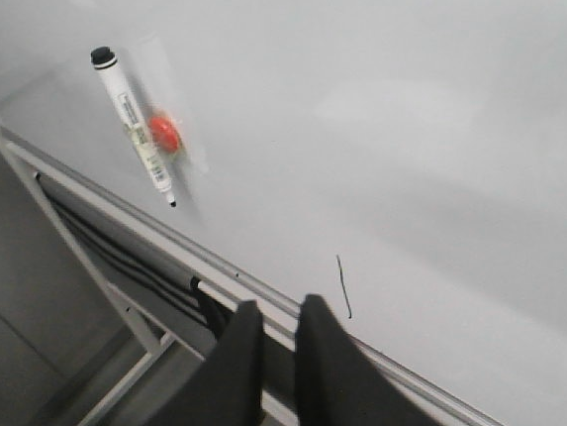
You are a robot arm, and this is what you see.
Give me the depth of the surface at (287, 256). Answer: About 366 millimeters.
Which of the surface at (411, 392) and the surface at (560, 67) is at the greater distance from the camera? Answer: The surface at (411, 392).
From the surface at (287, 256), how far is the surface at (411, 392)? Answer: About 152 millimeters.
